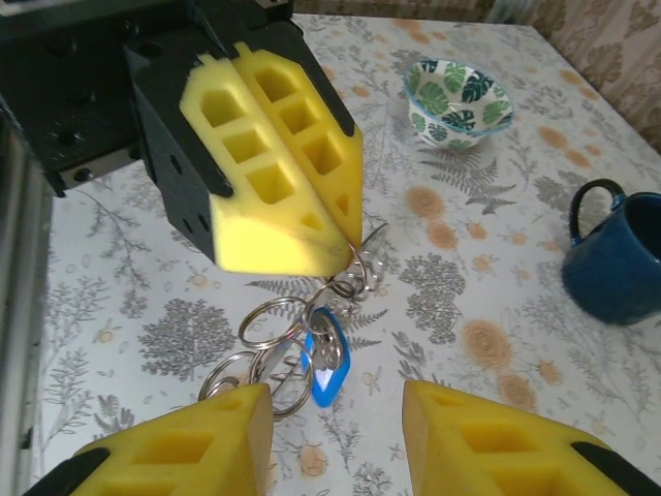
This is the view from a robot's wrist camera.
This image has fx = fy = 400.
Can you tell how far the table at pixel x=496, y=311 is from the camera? The table at pixel x=496, y=311 sits about 34.0cm away.
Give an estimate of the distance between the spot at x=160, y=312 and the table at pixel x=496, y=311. About 26.6cm, straight-line.
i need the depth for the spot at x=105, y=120 I'd say 11.9cm.
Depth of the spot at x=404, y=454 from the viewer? It's 26.2cm away.
